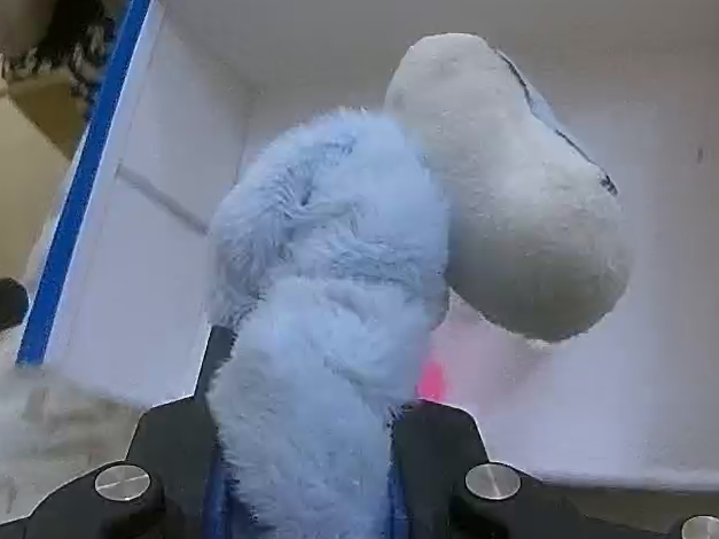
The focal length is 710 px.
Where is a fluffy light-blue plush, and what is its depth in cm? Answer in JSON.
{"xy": [328, 243], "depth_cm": 9.9}
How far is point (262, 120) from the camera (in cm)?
46.2
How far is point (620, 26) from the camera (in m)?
0.336
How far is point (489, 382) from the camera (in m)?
0.312
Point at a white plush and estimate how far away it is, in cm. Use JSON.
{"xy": [539, 254], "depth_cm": 9.7}
